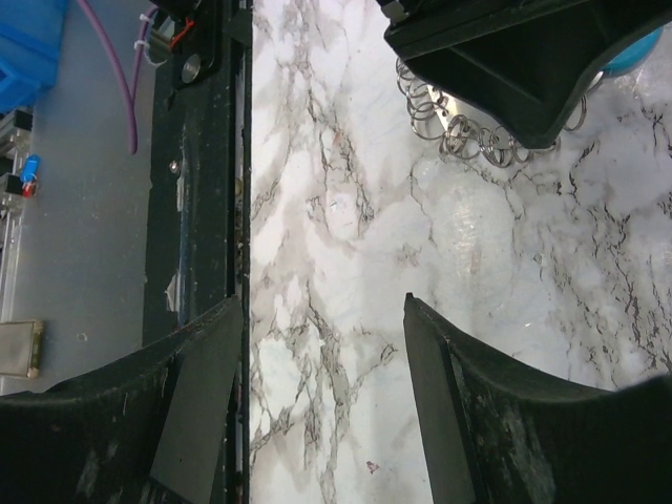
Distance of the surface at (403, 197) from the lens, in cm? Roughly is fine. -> The distance between the lens and the surface at (403, 197) is 26 cm.
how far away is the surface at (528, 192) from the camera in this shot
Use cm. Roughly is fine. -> The camera sees the surface at (528, 192) at a depth of 22 cm.
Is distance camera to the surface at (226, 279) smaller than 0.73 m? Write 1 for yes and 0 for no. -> 1
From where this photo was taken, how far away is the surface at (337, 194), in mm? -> The camera is separated from the surface at (337, 194) by 292 mm.
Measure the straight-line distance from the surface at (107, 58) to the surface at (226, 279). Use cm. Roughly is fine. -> In the real scene, the surface at (107, 58) and the surface at (226, 279) are separated by 41 cm, point to point.
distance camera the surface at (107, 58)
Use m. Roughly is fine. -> The range from the camera to the surface at (107, 58) is 0.55 m.
